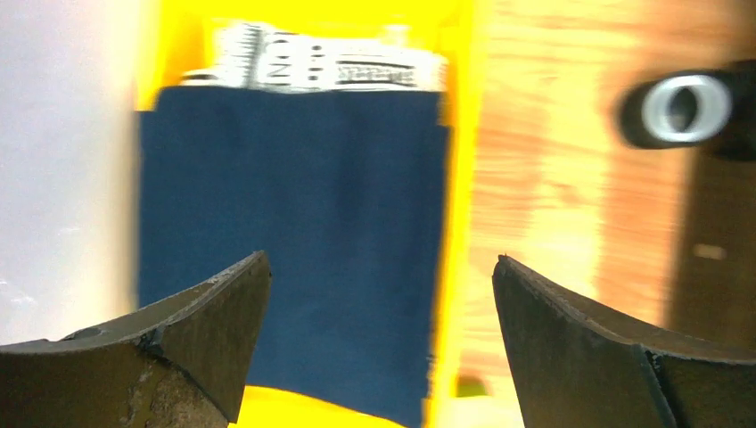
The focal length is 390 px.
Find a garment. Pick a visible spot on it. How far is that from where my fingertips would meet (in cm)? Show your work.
Where the fingertips would meet: pixel (381, 263), depth ≈ 14.9 cm
Garment: pixel (295, 176), depth ≈ 28.2 cm
Ahead = object depth − fingertip depth = 28.2 − 14.9 = 13.3 cm
Right of the fingertips ≈ -6.4 cm
Down from the fingertips ≈ -4.8 cm
Distance = √(ahead² + right² + down²) = √(13.3² + (-6.4)² + (-4.8)²) = 15.5 cm
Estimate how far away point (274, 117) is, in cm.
28.4
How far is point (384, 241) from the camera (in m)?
0.269
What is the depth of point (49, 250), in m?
0.234
